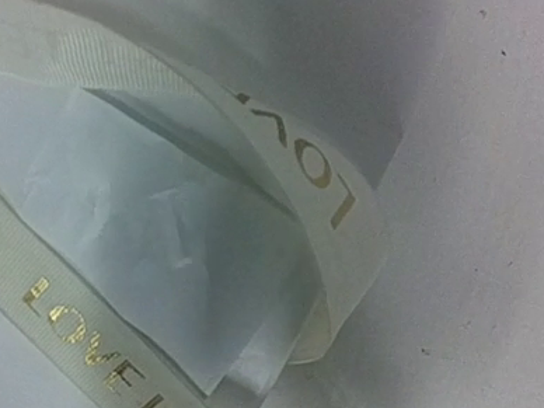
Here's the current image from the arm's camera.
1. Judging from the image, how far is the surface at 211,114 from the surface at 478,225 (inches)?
3.2 in
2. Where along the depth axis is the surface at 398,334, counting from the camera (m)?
0.134 m
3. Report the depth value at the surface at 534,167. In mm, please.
131 mm
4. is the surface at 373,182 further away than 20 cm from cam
no
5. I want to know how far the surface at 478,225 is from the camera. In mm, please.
132 mm
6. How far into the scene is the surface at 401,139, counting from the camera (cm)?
13.1 cm
